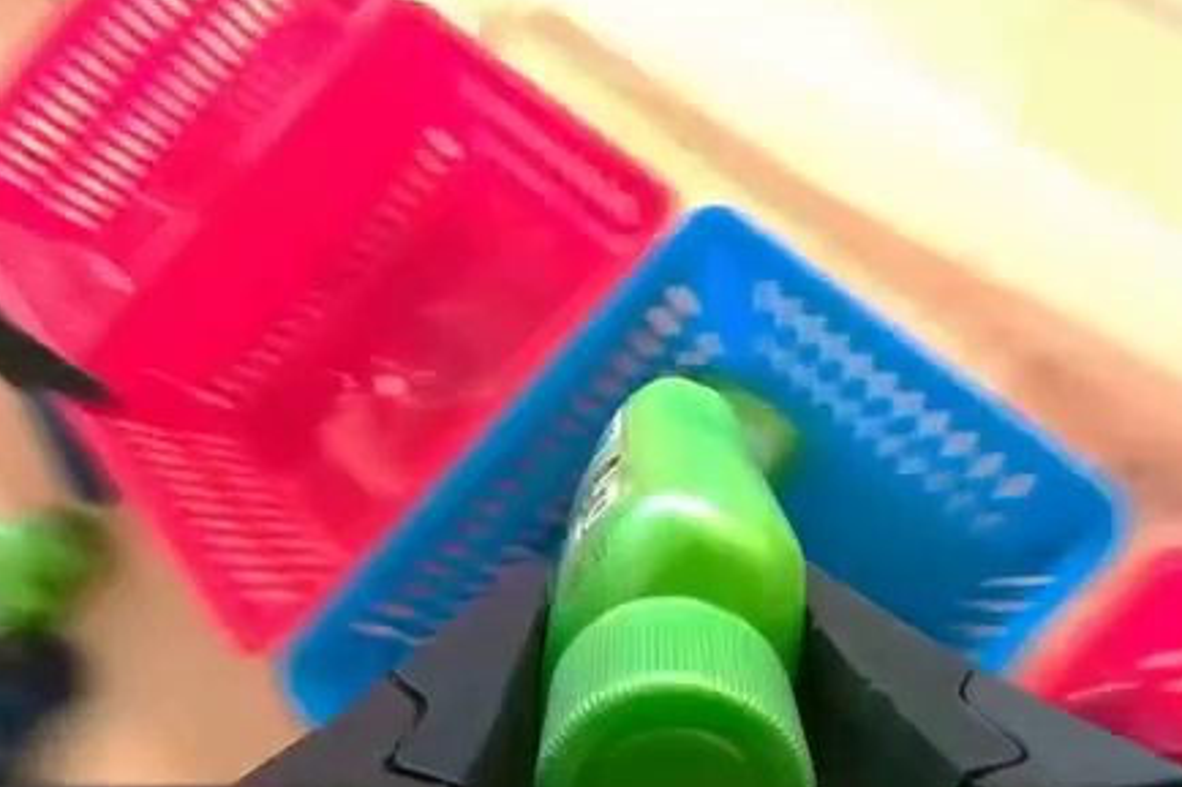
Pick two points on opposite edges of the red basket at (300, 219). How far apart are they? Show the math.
Real size ≈ 15.2 cm
Opposite edges: (82, 435), (450, 30)
Apparent size = sqrt((450 - 82)^2 + (435 - 30)^2) = 547 px
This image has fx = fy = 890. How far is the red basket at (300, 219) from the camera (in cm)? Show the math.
Depth = focal length * real size / apparent size = 890 * 15.2 / 547 = 24.7 cm
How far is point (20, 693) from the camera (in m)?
0.281
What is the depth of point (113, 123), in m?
0.323
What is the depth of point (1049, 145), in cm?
24.4
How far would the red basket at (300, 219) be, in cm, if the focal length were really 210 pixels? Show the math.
Depth = focal length * real size / apparent size = 210 * 15.2 / 547 = 5.8 cm
